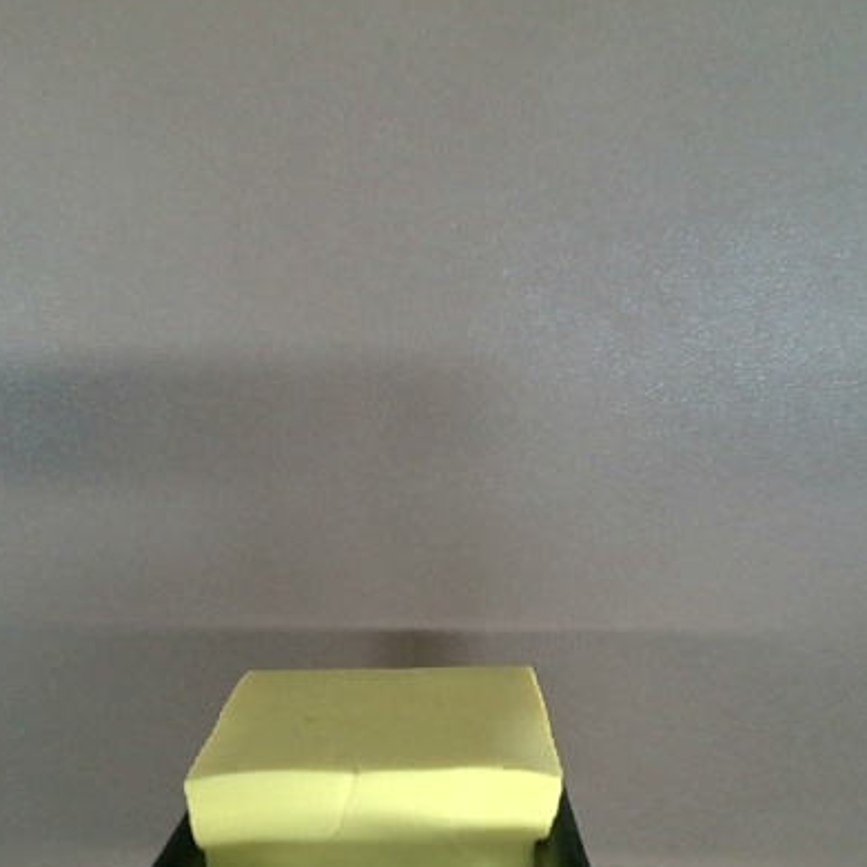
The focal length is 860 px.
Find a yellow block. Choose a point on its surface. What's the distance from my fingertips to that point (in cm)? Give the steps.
Where the fingertips would meet: pixel (381, 823), depth ~ 16.4 cm
Yellow block: pixel (371, 806), depth ~ 12.9 cm
Ahead = object depth - fingertip depth = 12.9 - 16.4 = -3.5 cm
Right of the fingertips ~ 0.1 cm
Down from the fingertips ~ -1.5 cm
Total distance = sqrt(ahead**2 + right**2 + down**2) = sqrt((-3.5)**2 + 0.1**2 + (-1.5)**2) = 3.8 cm
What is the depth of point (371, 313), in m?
0.214
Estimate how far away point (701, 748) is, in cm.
23.1
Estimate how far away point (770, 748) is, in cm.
23.1
